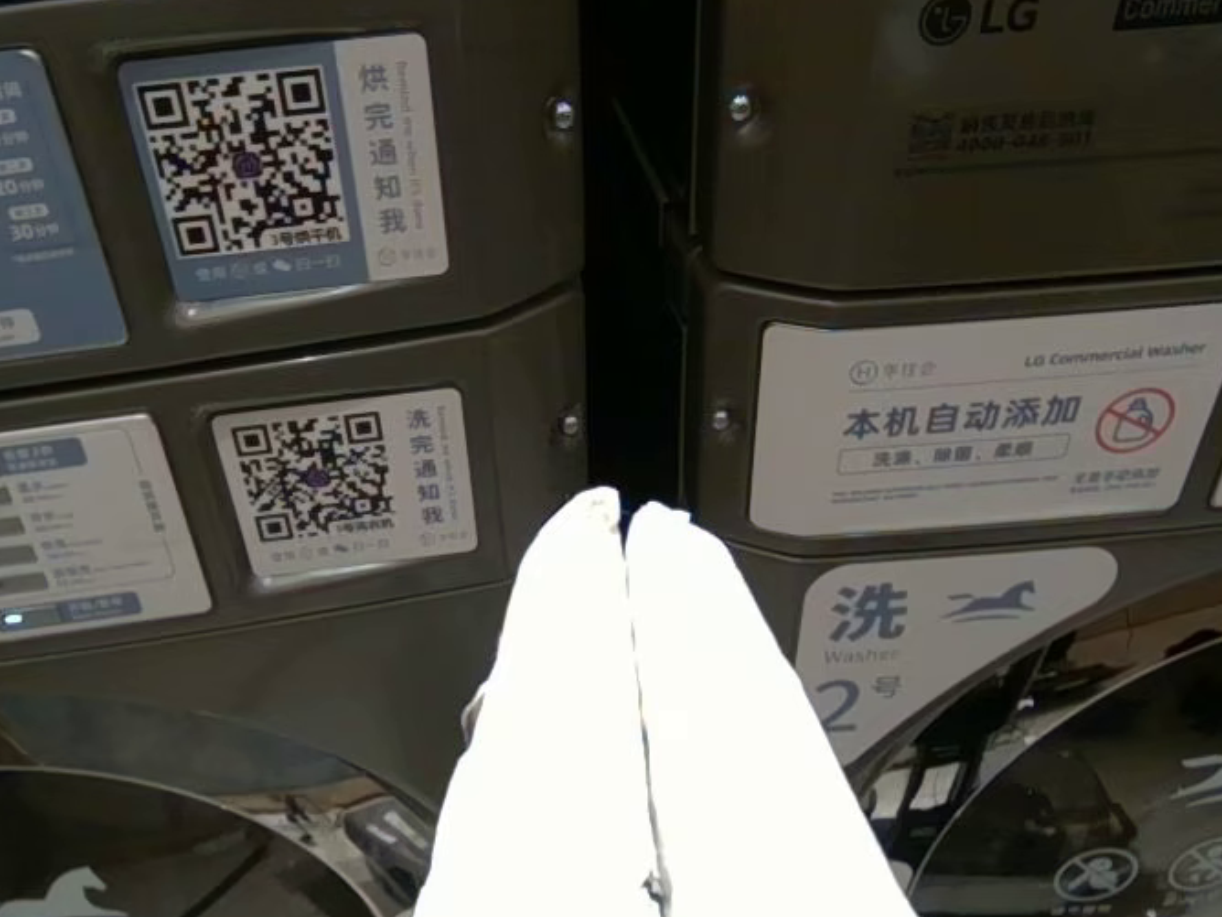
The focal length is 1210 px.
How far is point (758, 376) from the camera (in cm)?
51.0
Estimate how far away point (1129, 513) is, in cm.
55.3
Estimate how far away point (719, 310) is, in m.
0.500
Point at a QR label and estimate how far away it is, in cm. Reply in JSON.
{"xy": [344, 467], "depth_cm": 50.6}
